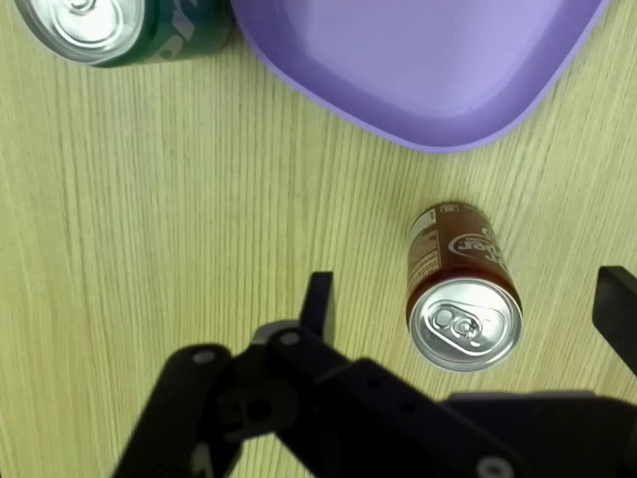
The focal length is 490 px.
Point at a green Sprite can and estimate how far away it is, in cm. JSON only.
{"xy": [99, 32], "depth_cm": 19.5}
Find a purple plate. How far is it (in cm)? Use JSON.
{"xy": [432, 70], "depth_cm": 28.8}
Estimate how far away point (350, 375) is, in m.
0.094
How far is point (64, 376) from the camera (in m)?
0.404
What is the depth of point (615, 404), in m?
0.094
